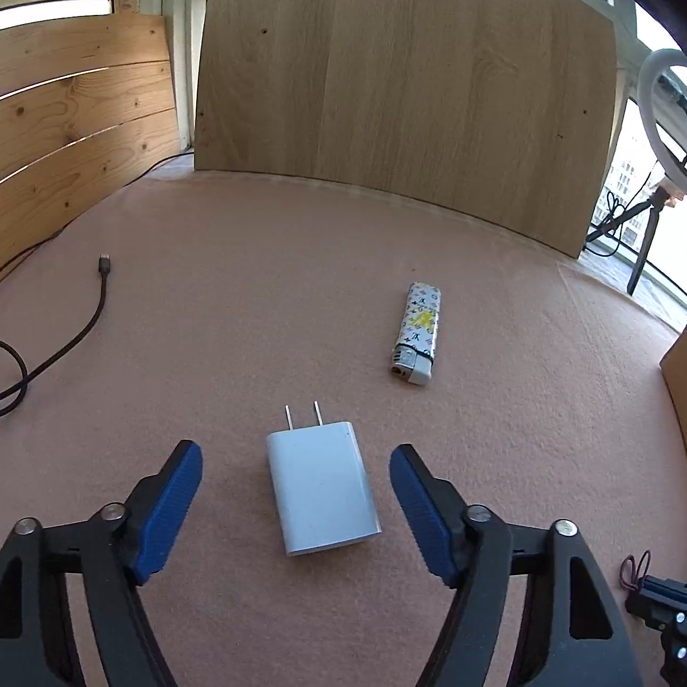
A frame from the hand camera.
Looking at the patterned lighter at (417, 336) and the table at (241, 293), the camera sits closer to the patterned lighter.
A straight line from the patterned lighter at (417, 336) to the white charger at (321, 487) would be 10.9 cm long.
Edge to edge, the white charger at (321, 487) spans 3.4 cm.
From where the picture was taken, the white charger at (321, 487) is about 11.0 cm away.
